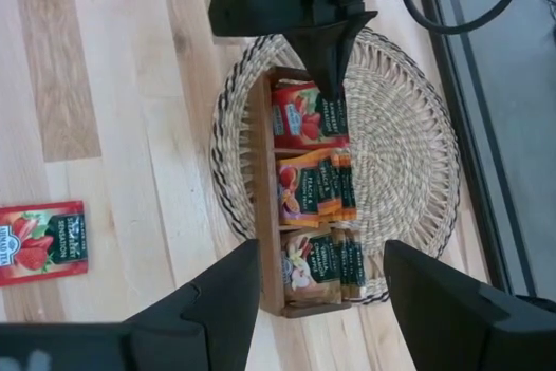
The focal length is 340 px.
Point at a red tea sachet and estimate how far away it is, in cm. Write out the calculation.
Position in the image: (32, 236)
Edge pixels: (28, 206), (34, 280)
Apparent span = √((34 − 28)² + (280 − 206)²) = 74 px
Physical span ≈ 6.3 cm
Distance = focal length × physical span ÷ apparent span = 340 × 6.3 ÷ 74 = 28.9 cm
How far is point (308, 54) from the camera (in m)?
0.295
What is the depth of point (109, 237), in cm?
31.6
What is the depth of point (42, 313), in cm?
28.7
